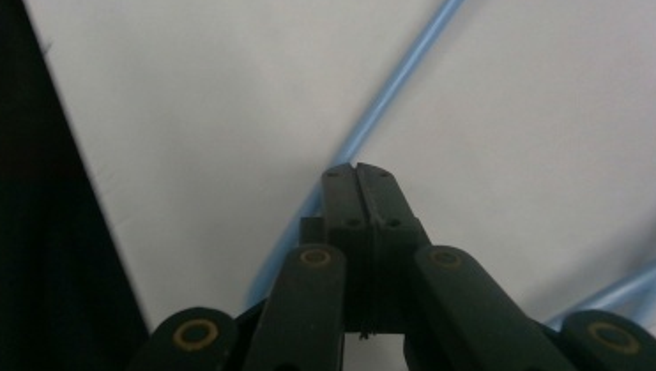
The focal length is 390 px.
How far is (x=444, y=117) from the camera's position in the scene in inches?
4.52

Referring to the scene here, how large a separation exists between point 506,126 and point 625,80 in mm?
36

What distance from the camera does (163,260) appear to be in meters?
0.119

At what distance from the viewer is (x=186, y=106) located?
12.1cm

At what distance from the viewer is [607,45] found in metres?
0.113

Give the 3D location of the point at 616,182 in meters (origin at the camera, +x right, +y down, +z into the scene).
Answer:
(0.082, -0.001, 0.111)

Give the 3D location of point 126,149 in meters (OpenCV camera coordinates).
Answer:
(-0.065, -0.012, 0.121)

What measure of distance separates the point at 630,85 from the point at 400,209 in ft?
0.280

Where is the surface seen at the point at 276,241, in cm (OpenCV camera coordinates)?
(-1.6, 1.7, 11.6)

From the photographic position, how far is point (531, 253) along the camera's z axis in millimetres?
111

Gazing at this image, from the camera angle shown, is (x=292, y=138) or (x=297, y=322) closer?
(x=297, y=322)

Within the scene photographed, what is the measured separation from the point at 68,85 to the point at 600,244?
17.1cm

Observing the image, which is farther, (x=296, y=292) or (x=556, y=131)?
(x=556, y=131)

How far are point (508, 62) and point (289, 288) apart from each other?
9.5 cm

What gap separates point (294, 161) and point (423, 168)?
0.127 feet

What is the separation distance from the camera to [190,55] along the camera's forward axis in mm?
121

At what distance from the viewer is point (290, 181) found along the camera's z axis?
0.384 feet

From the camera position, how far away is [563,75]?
113mm

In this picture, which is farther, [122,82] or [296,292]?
[122,82]

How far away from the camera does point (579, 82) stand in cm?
11.3
